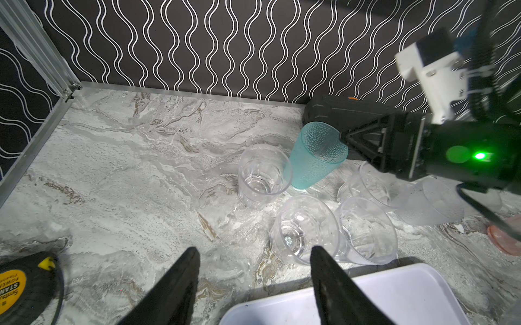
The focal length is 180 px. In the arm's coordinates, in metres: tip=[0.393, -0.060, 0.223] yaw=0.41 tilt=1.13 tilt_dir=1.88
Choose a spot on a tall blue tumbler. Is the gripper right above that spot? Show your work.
Tall blue tumbler: pixel (312, 164)
Spot straight below the gripper: (227, 284)
Error right in the picture ≈ 0.116 m
Error up in the picture ≈ 0.148 m
Picture right, in the arm's axes = (cos(yaw), sin(yaw)) = (cos(0.41), sin(0.41)) = (0.917, 0.399)
Picture up, in the arm's axes = (-sin(yaw), cos(yaw)) = (-0.399, 0.917)
Move = error right × picture right + error up × picture up = 0.116 × (0.917, 0.399) + 0.148 × (-0.399, 0.917) = (0.047, 0.182) m
New position = tip + move = (0.393, -0.060) + (0.047, 0.182) = (0.440, 0.122) m
Length of the move = √(0.047² + 0.182²) = 0.188 m
Lined up (within 0.02 m)? 0.188 ≥ 0.02, so no
